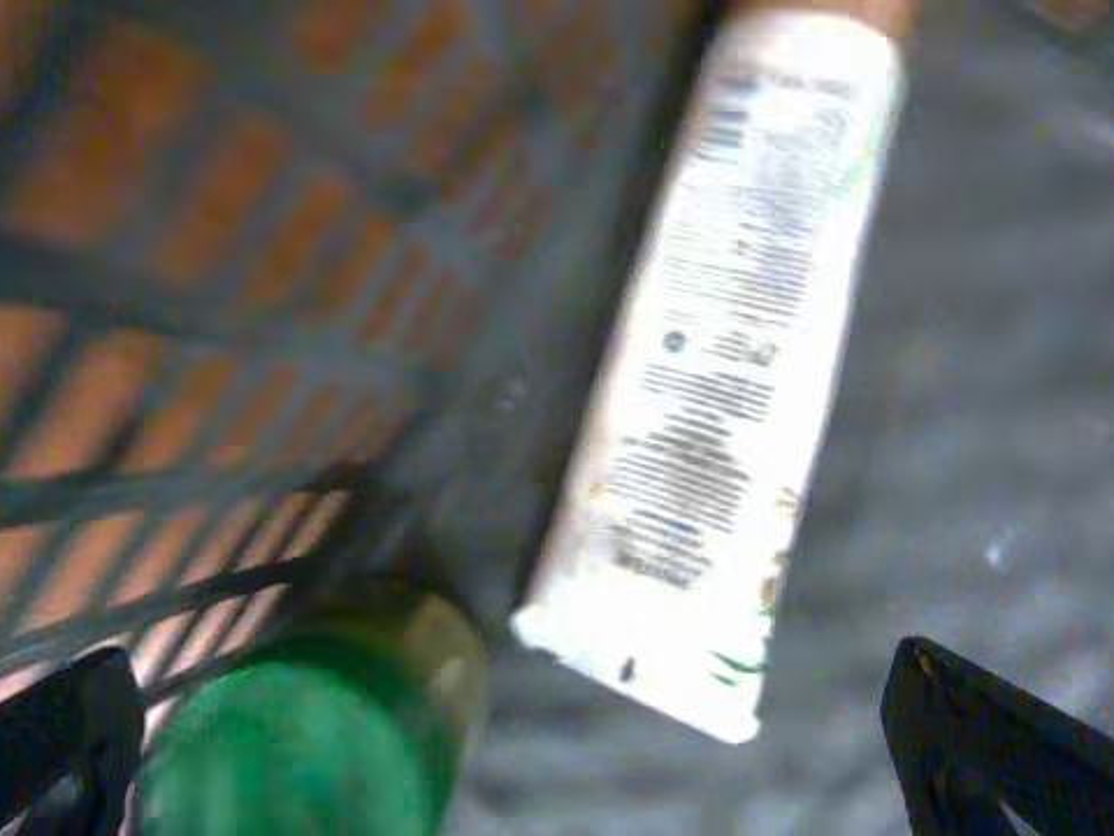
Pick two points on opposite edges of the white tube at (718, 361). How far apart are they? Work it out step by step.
Actual span ≈ 6.0 cm
Edge pixels: (613, 338), (834, 388)
Apparent span = √((834 − 613)² + (388 − 338)²) = 227 px
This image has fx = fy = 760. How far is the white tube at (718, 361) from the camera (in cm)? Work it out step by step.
Distance = focal length × actual span / apparent span = 760 × 6.0 / 227 = 20.1 cm
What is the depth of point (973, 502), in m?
0.221
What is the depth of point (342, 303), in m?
0.157
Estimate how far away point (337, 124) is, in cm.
12.0
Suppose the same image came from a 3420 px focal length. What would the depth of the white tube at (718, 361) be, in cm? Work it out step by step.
Distance = focal length × actual span / apparent span = 3420 × 6.0 / 227 = 90.4 cm
